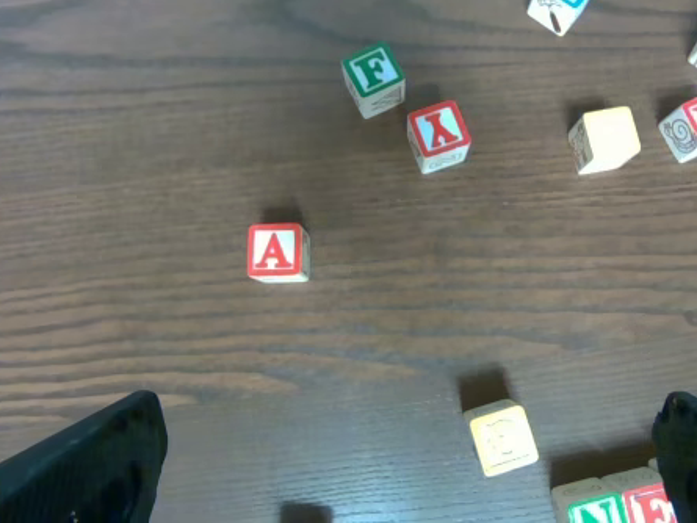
The vertical component of the green-lettered cube seen at (373, 71)'s offset from the gripper axis, in the wrist image, is 0.029 meters up.
The yellow-faced cube seen at (498, 420) lies to the gripper's right.
To center on the green-lettered cube seen at (373, 71), the arm must translate left.
